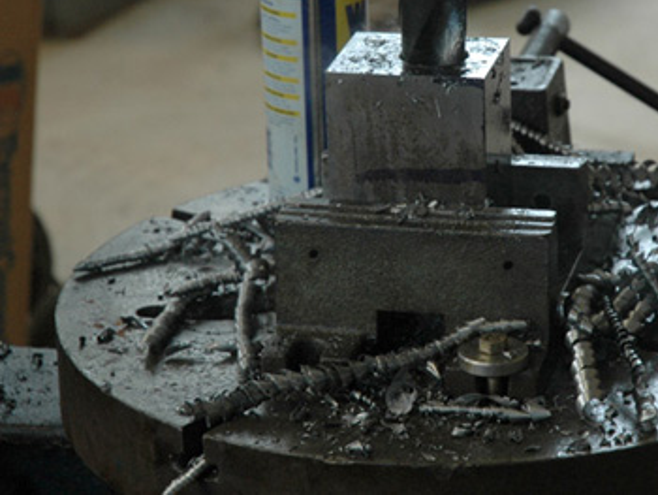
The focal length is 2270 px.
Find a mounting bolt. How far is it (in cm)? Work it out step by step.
Location: (493, 360)
Endpoints: (459, 360), (529, 358)
Apparent size = √((529 − 459)² + (360 − 358)²) = 70 px
Real size ≈ 4.1 cm
Distance from the camera = focal length × real size ÷ apparent size = 2270 × 4.1 ÷ 70 = 133.0 cm
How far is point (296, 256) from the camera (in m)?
1.387
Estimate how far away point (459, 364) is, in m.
1.343
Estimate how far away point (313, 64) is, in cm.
159.5
